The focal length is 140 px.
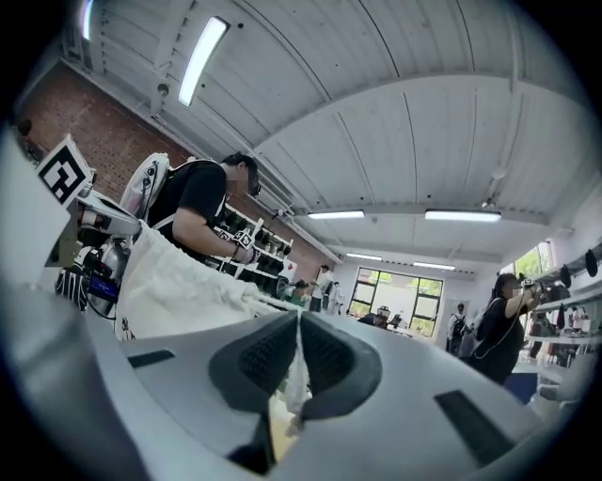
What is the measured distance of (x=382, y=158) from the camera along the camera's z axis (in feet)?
5.302

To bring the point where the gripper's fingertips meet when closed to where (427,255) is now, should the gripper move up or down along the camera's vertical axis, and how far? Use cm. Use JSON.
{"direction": "down", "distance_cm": 32.1}

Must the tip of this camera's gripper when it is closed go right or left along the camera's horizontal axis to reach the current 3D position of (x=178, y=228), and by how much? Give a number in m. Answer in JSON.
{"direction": "left", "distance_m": 0.461}

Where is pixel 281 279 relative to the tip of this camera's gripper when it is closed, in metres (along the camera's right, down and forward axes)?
(-0.495, 0.826, 3.067)

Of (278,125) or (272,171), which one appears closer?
(278,125)

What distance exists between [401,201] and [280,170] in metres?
2.342

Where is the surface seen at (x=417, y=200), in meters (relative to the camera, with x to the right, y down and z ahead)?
(1.953, -0.706, 1.991)

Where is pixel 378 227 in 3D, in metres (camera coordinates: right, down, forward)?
(1.892, -0.347, 3.302)

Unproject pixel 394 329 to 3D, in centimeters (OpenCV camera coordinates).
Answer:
(185.8, 179.5, 231.0)

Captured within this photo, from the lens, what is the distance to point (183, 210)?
1.409 ft

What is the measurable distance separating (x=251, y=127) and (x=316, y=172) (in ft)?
4.295

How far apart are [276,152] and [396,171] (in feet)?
6.401

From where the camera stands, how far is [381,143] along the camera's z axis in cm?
142.3

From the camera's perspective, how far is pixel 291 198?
318.7 cm

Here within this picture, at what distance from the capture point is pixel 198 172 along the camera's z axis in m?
0.462

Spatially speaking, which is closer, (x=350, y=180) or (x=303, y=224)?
(x=350, y=180)

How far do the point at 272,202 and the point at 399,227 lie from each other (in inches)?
121.62

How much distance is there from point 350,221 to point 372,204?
94.9 centimetres

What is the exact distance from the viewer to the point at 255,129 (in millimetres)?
1790

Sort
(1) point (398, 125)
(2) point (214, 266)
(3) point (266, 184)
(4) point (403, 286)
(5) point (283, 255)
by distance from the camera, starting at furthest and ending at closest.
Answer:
(4) point (403, 286) → (5) point (283, 255) → (3) point (266, 184) → (2) point (214, 266) → (1) point (398, 125)

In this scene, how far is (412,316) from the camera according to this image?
3.939m

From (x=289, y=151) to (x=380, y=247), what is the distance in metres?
3.655

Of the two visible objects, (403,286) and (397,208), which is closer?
(397,208)

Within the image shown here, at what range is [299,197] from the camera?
9.901 feet

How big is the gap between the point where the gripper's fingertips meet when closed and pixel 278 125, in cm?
231.3

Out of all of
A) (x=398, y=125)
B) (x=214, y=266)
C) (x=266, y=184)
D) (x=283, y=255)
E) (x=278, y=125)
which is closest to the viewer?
(x=398, y=125)

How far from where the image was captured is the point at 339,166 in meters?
2.060
